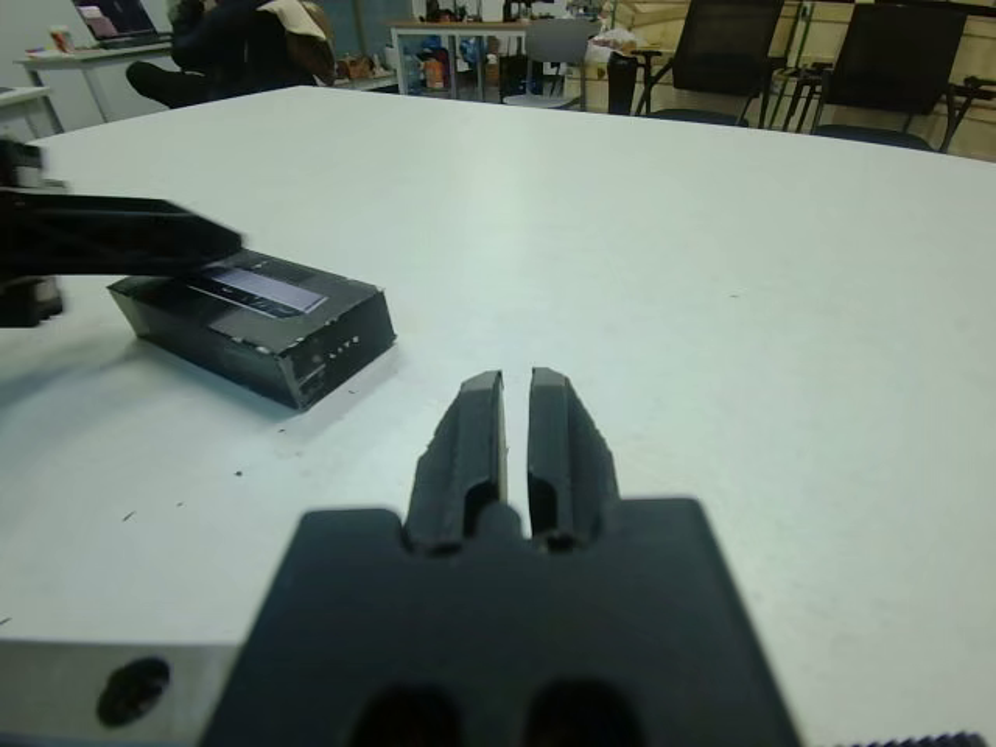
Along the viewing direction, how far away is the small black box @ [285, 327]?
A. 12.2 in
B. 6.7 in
B

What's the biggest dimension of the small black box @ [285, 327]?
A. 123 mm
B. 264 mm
A

